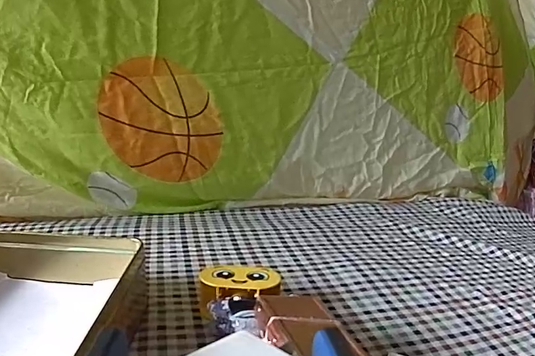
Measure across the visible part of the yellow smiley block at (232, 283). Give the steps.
True size ≈ 6.1 cm
Edge pixels: (199, 296), (271, 269)
Apparent size = √((271 - 199)² + (296 - 269)²) = 77 px
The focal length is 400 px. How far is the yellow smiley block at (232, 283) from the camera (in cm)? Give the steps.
Depth = focal length · true size / apparent size = 400 · 6.1 / 77 = 31.7 cm
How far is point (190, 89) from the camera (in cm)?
46.5
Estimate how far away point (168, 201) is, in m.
0.526
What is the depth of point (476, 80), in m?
0.549
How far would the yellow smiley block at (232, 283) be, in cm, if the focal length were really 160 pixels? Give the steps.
Depth = focal length · true size / apparent size = 160 · 6.1 / 77 = 12.7 cm
